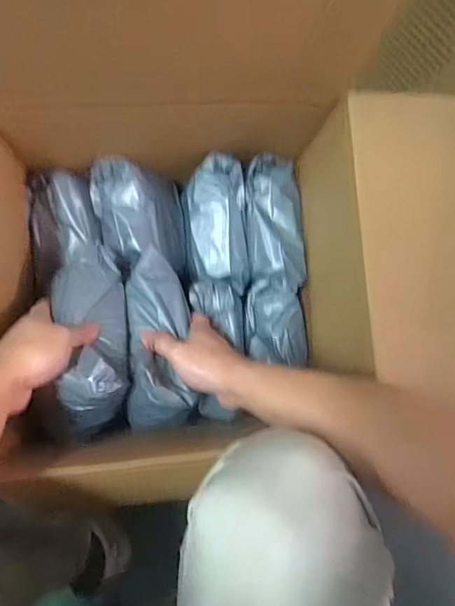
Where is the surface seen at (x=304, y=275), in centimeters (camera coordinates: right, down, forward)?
(10.3, -3.7, 60.5)

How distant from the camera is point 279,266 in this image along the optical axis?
57.8 cm

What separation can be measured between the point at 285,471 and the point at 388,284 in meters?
0.236

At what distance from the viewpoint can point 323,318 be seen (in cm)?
57.3

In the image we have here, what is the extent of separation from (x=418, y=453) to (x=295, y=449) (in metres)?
0.085

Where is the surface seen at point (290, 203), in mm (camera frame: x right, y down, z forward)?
(83, -131, 593)

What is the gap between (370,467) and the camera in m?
0.331

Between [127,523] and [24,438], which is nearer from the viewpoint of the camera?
[24,438]

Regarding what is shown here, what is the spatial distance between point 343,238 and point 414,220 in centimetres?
7.4

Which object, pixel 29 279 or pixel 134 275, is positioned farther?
pixel 29 279

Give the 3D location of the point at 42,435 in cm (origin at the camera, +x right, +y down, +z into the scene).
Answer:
(-20.1, 14.4, 49.2)

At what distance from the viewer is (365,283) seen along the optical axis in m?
0.444

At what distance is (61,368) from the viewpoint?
0.412 m

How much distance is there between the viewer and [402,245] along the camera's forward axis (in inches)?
17.71

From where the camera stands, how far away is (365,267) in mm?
443

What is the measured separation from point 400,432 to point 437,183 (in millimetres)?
267

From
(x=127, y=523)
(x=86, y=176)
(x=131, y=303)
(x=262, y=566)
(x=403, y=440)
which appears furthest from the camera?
(x=127, y=523)

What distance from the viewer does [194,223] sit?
1.979 ft

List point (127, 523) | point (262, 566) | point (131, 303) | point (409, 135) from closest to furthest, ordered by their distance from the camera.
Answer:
point (262, 566), point (409, 135), point (131, 303), point (127, 523)

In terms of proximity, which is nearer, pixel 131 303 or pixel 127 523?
pixel 131 303

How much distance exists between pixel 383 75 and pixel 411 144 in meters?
0.342

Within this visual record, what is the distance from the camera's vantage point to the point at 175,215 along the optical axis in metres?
0.636

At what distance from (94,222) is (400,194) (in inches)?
14.30
